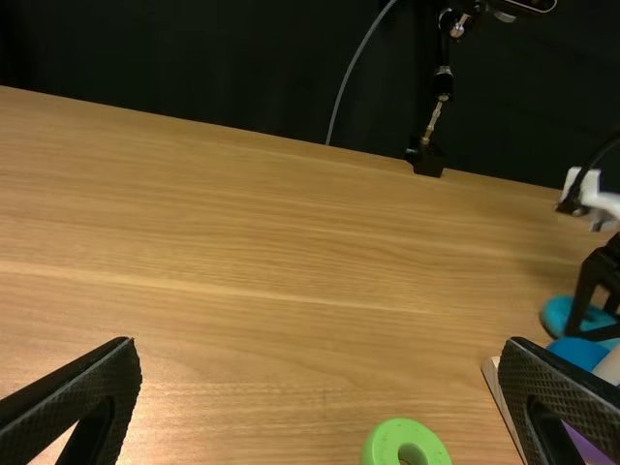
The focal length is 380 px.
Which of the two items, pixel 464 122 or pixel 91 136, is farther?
pixel 464 122

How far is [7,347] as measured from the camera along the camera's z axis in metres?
0.229

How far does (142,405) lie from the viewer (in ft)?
0.719

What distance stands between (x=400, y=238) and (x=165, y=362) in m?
0.281

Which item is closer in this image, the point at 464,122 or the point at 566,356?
the point at 566,356

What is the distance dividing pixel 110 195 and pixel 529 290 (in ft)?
1.467

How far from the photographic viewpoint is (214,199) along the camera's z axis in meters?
0.413

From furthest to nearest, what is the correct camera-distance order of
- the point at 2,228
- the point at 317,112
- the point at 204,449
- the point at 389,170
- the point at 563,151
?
the point at 563,151 → the point at 317,112 → the point at 389,170 → the point at 2,228 → the point at 204,449

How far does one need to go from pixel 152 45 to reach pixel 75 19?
0.114 meters

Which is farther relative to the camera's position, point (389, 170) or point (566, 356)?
point (389, 170)

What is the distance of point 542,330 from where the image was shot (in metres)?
0.355

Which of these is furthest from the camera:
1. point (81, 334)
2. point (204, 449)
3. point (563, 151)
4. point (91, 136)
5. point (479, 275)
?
point (563, 151)

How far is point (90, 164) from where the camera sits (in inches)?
16.33

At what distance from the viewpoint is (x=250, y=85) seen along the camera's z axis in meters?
0.637

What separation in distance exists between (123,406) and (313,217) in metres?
0.359

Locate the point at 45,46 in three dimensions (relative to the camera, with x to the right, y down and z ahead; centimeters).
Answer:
(-42.0, -28.8, 58.7)

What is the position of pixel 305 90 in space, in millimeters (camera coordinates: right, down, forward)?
(-13, -239, 646)

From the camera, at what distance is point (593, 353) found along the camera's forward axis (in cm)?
25.1

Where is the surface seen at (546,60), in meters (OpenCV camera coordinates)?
(0.404, -0.295, 0.649)

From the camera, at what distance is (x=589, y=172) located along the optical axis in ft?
1.114

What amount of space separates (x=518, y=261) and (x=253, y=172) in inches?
13.44

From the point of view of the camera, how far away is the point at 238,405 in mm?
232

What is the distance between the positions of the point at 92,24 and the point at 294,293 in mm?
550
